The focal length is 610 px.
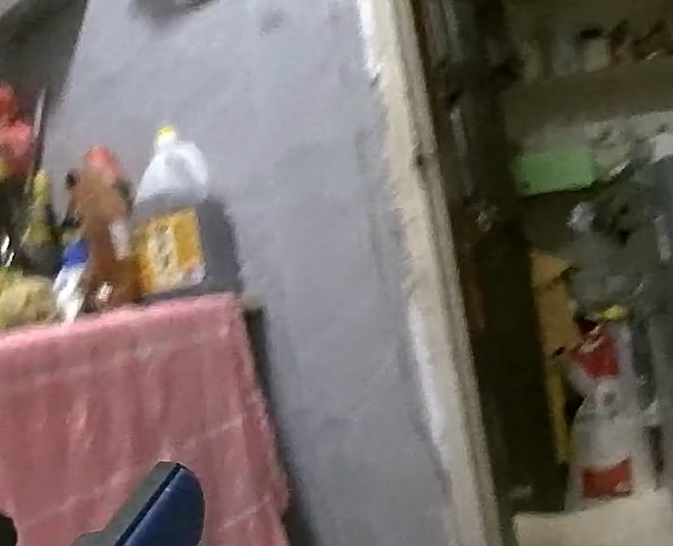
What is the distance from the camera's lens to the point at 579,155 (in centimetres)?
169.7

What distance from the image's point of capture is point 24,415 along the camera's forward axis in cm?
45.2

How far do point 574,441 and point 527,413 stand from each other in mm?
177

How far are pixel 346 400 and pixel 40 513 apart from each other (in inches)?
17.56

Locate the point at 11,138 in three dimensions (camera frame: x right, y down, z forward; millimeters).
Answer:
(-600, -240, 974)

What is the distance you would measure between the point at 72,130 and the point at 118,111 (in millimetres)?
118

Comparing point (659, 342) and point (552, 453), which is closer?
point (659, 342)

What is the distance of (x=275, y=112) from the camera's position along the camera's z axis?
2.665 feet

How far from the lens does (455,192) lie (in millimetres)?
858

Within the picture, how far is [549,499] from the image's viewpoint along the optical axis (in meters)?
1.50

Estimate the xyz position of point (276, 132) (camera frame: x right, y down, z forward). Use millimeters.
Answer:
(-85, -191, 813)

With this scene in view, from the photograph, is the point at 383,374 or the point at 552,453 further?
the point at 552,453

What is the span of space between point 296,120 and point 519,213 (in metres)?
0.96

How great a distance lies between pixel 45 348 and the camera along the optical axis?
48.7cm

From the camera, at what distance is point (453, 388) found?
0.75 m

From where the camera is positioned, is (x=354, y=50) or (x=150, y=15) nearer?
(x=354, y=50)

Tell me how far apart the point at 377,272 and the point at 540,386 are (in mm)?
912

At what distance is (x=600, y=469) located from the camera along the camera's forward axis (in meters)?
1.47

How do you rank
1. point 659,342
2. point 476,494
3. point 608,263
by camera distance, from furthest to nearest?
point 608,263
point 659,342
point 476,494

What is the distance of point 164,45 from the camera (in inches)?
34.92

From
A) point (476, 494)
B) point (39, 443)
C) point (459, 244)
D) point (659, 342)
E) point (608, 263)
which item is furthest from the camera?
point (608, 263)

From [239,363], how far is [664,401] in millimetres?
1070

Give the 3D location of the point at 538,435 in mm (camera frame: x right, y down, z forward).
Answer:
(525, 432, 1501)
